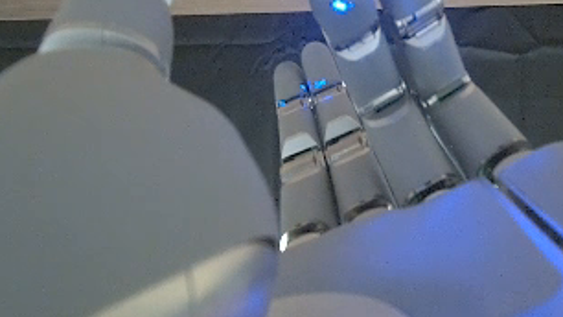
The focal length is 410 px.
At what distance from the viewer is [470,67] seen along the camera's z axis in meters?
0.613

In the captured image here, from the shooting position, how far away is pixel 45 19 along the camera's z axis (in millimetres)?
859

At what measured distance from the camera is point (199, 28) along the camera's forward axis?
2.495ft

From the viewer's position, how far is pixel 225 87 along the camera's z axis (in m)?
0.763

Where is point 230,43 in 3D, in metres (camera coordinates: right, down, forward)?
(-0.084, -0.190, 0.748)

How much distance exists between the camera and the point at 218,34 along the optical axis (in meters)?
0.752

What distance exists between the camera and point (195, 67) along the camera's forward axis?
77.4 cm

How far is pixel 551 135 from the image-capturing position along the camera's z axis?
1.911 ft

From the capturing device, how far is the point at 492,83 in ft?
1.984

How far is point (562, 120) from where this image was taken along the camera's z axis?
575 mm
